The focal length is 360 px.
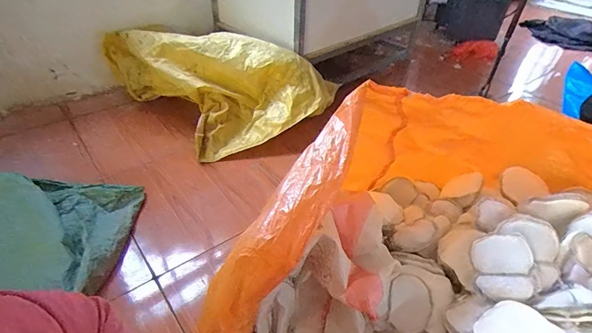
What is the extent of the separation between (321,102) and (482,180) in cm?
78.6

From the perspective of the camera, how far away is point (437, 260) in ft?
3.20

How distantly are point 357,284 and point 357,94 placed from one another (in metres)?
0.42

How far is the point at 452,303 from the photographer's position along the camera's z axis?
90.9 cm

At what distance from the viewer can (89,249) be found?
1.15m

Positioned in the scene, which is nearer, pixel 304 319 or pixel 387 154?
pixel 304 319

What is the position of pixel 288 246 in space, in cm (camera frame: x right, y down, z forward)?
(-1.5, 15.8, 71.5)

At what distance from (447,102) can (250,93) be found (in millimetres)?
937

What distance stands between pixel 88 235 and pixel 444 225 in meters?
1.13

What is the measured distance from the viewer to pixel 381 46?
7.885 feet

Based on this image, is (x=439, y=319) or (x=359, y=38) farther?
(x=359, y=38)

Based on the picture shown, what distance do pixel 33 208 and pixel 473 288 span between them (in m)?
1.39

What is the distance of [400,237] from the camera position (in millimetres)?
1020

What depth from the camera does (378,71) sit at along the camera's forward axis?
240.3 cm

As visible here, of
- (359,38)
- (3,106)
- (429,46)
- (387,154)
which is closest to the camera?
(387,154)

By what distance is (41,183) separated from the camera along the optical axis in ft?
4.44

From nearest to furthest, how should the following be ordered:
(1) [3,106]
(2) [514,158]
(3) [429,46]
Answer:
(2) [514,158] → (1) [3,106] → (3) [429,46]

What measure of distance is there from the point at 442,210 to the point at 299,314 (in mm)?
591

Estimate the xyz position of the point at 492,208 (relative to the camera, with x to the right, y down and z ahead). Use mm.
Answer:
(541, 115, 1001)

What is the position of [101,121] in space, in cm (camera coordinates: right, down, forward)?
(-94.5, -21.9, 176.3)

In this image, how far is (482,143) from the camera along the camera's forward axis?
1176 mm

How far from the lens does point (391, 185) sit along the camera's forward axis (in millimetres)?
1219

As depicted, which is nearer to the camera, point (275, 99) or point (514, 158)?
point (514, 158)
